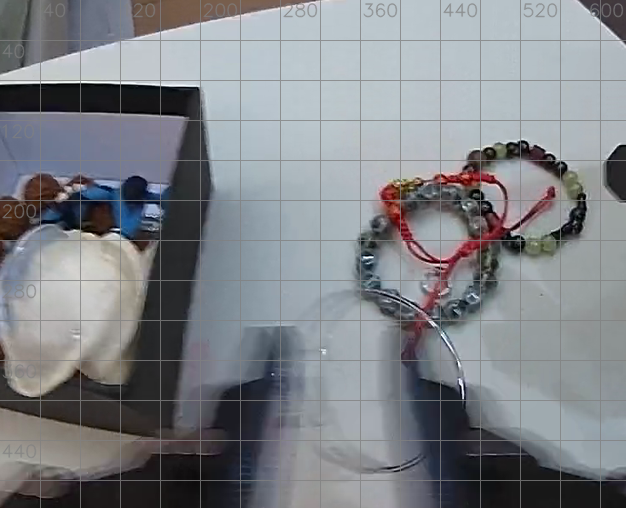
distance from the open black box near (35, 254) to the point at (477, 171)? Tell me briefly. ~194 mm
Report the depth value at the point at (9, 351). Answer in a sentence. The camera is 127 mm from the point at (9, 351).
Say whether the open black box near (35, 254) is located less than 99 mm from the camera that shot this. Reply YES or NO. NO.
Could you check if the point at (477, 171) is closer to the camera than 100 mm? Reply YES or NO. NO.
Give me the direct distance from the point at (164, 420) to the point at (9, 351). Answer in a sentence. It comes to 56 mm.
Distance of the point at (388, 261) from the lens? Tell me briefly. About 215 mm from the camera.
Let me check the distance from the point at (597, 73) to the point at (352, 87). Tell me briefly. Approximately 162 mm.
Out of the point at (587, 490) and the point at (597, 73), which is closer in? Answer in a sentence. That's the point at (587, 490).
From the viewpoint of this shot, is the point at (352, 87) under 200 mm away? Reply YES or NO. NO.
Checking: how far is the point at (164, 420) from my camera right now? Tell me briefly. 162 mm, roughly.
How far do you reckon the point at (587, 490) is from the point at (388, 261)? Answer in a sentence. They're about 154 mm apart.
